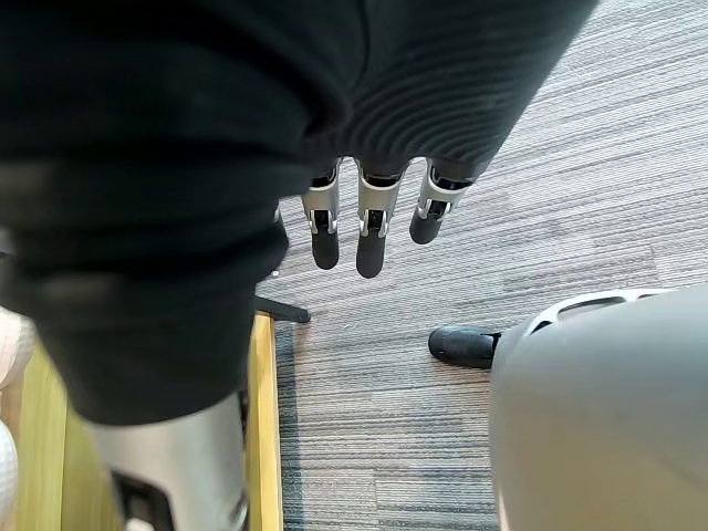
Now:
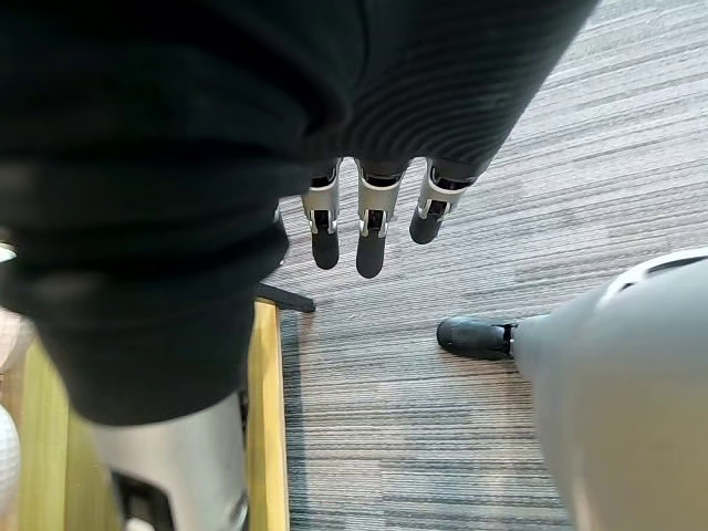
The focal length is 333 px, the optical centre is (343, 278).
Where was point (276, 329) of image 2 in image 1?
[270, 340]
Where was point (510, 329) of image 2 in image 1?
[498, 338]
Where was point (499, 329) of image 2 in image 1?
[488, 337]
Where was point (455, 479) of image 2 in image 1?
[448, 487]
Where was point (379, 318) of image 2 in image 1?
[373, 327]
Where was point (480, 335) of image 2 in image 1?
[471, 344]
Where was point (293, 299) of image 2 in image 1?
[288, 310]
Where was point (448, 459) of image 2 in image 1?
[441, 467]
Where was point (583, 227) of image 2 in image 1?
[569, 237]
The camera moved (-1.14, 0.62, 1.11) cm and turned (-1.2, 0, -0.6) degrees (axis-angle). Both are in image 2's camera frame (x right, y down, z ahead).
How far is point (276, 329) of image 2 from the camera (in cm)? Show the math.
In image 1: (270, 340)
Lens distortion: small
With the camera's turn undone = (270, 340) rotated by (1.2, 0, 0.6) degrees = (270, 332)
Parallax in x = 270 - 276 = -6 px, too small to triangulate
Estimated depth: about 53.6 cm
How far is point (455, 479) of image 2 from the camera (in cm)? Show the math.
In image 1: (448, 487)
Lens distortion: small
With the camera's turn undone = (448, 487) rotated by (1.2, 0, 0.6) degrees = (445, 478)
Parallax in x = 445 - 455 = -10 px
Pixels from centre = 445 - 343 = 102 px
Depth = (focal length * move right - pixels from centre * move ahead) / parallax = (333 * (-1.14) - 102 * 1.11) / (-10) = (-379.62 - 113.22) / (-10) = -492.84 / (-10) = 49.3 cm
